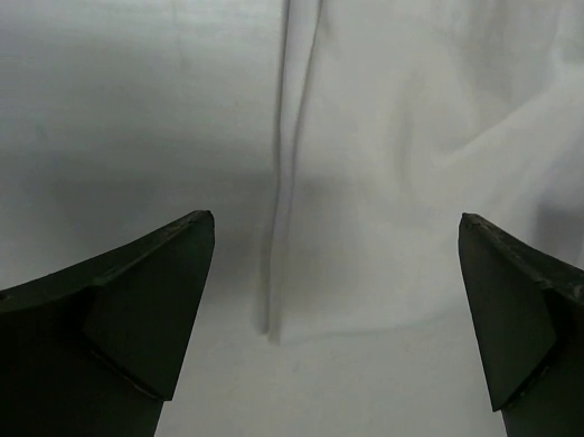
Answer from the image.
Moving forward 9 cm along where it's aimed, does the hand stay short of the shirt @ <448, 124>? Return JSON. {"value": true}
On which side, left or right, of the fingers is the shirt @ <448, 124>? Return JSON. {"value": "right"}
